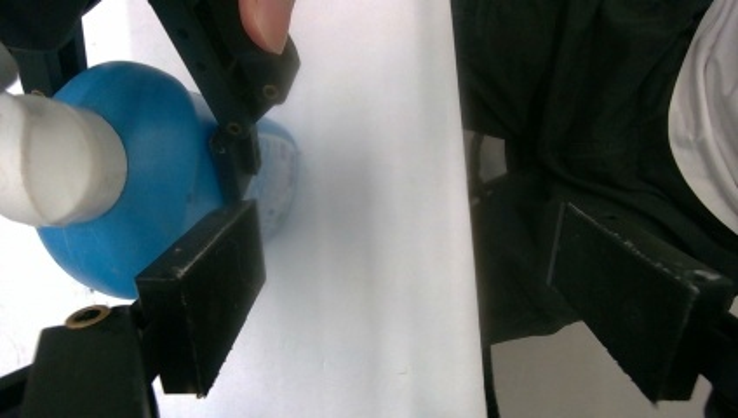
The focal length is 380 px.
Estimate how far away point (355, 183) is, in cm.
28.2
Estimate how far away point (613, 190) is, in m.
0.376
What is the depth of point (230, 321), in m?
0.084
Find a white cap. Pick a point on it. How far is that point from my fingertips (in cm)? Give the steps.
Where the fingertips would meet: at (401, 234), depth ≈ 11.4 cm
White cap: at (63, 152), depth ≈ 8.6 cm
Ahead = object depth - fingertip depth = 8.6 - 11.4 = -2.8 cm
Right of the fingertips ≈ -8.0 cm
Down from the fingertips ≈ -2.1 cm
Straight-line distance = sqrt(ahead^2 + right^2 + down^2) = sqrt((-2.8)^2 + (-8.0)^2 + (-2.1)^2) = 8.7 cm
